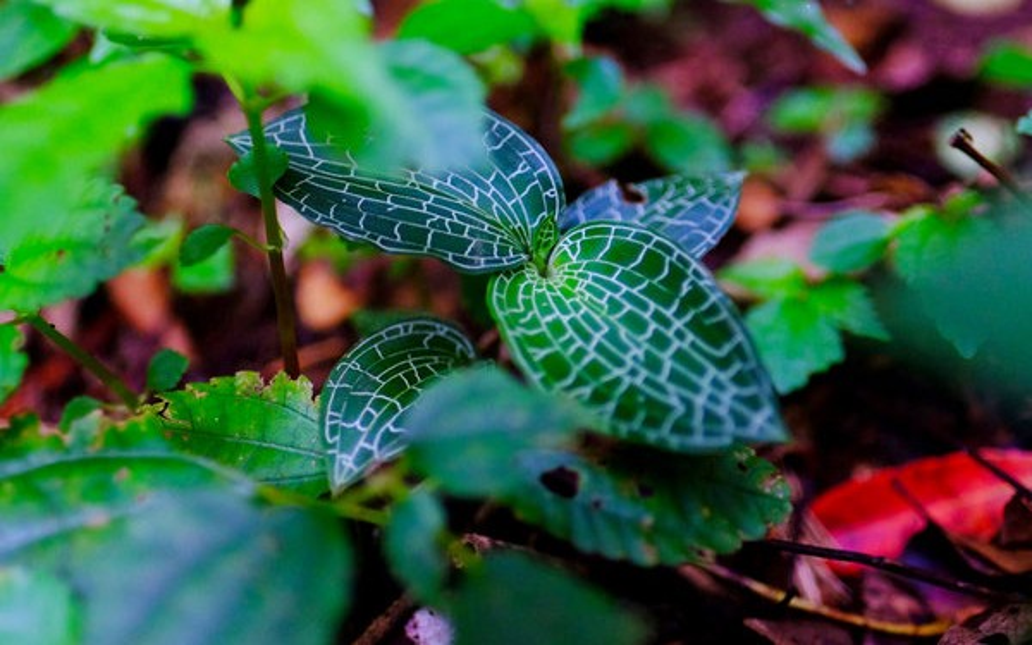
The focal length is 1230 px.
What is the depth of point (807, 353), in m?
0.238
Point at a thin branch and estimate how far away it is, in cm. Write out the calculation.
Location: (895, 570)
Endpoints: (757, 542), (1025, 597)
Span in the image = sqrt((1025 - 757)^2 + (597 - 542)^2) = 274 px
Actual span ≈ 4.4 cm
Depth = focal length * actual span / span in the image = 1230 * 4.4 / 274 = 19.8 cm
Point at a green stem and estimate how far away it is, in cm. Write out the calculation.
Location: (272, 241)
Endpoints: (245, 97), (296, 375)
Span in the image = sqrt((296 - 245)^2 + (375 - 97)^2) = 283 px
Actual span ≈ 4.8 cm
Depth = focal length * actual span / span in the image = 1230 * 4.8 / 283 = 20.9 cm
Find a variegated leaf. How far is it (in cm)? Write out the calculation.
Location: (425, 196)
Endpoints: (229, 141), (556, 210)
Span in the image = sqrt((556 - 229)^2 + (210 - 141)^2) = 334 px
Actual span ≈ 5.4 cm
Depth = focal length * actual span / span in the image = 1230 * 5.4 / 334 = 19.9 cm
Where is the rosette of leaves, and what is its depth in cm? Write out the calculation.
Location: (544, 291)
Endpoints: (229, 141), (766, 374)
Span in the image = sqrt((766 - 229)^2 + (374 - 141)^2) = 585 px
Actual span ≈ 8.8 cm
Depth = focal length * actual span / span in the image = 1230 * 8.8 / 585 = 18.5 cm
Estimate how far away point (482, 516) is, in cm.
21.8
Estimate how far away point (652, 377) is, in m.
0.169
